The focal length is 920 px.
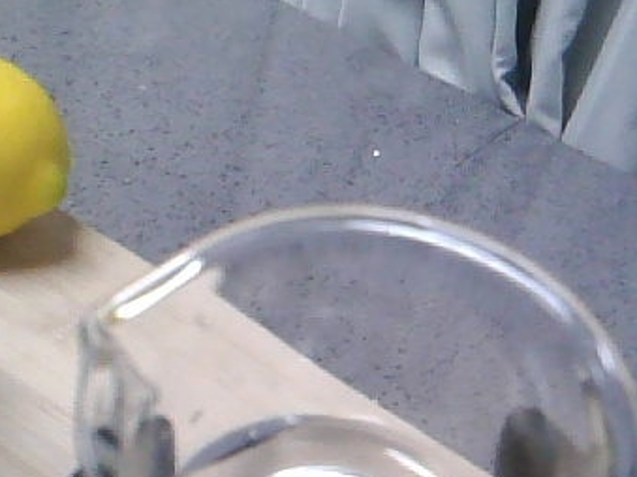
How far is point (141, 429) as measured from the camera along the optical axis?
97 mm

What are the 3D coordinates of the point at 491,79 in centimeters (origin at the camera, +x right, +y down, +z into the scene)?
(11.4, -10.4, 60.0)

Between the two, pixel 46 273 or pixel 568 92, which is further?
pixel 568 92

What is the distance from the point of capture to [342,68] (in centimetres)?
59.4

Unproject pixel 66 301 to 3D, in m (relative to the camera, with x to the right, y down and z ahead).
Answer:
(-0.085, 0.021, 0.314)

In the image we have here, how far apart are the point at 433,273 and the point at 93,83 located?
423 millimetres

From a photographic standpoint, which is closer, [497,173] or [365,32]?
[497,173]

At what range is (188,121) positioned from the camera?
483 mm

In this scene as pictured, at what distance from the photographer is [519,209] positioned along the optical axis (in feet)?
1.64

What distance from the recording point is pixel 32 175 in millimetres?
301

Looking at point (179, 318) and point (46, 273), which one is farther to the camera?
point (46, 273)

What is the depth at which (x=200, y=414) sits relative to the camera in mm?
106

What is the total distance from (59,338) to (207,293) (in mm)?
217

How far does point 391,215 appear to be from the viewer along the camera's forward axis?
94 mm

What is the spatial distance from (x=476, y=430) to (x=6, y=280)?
24.4cm

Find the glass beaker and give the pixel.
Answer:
(369, 457)

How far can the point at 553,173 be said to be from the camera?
1.794 ft
